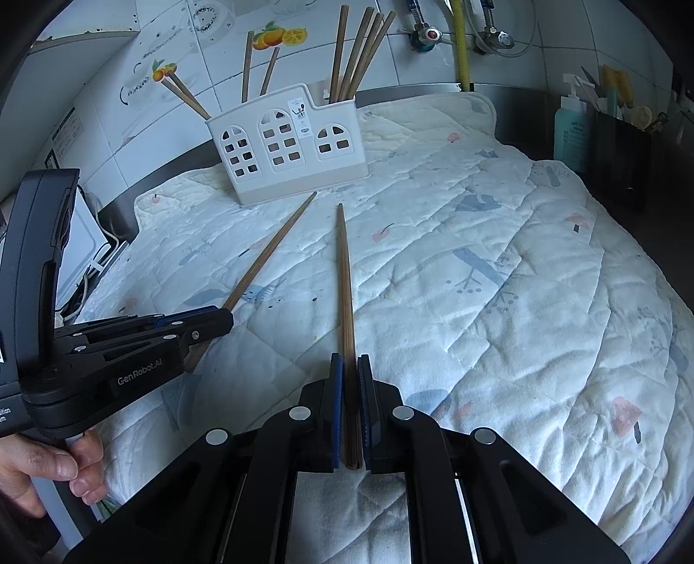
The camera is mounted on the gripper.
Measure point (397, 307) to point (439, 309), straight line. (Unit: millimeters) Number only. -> 24
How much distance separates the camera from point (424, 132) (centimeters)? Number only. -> 38.6
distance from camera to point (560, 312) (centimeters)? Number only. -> 11.5
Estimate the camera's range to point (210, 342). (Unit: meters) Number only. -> 0.167
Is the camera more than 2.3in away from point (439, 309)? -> yep
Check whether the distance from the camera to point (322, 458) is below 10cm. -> yep
